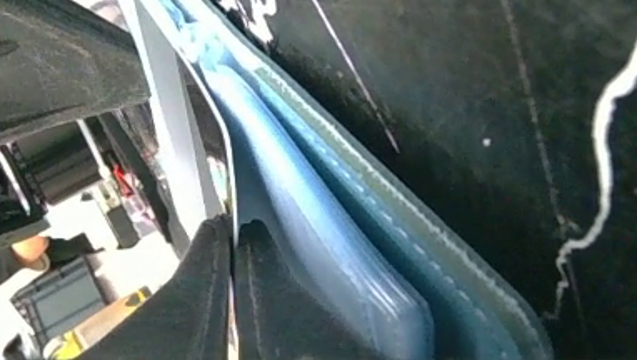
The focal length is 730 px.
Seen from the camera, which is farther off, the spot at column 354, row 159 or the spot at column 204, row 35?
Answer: the spot at column 204, row 35
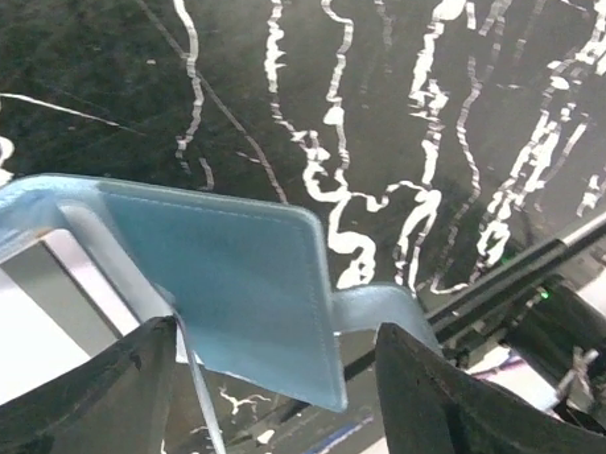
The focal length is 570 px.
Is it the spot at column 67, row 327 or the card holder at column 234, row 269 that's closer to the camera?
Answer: the card holder at column 234, row 269
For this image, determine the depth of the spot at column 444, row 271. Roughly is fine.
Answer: 13 in
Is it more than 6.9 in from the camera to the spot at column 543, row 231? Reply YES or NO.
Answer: YES
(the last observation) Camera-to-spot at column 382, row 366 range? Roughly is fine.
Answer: 5 in
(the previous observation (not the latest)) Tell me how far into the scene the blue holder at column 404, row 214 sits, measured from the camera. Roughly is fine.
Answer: 3 in
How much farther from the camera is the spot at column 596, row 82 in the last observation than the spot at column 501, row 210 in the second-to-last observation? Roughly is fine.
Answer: 9 in
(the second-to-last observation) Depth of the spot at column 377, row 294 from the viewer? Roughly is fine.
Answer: 3 in
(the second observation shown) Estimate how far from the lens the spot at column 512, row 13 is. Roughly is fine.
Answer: 9 in
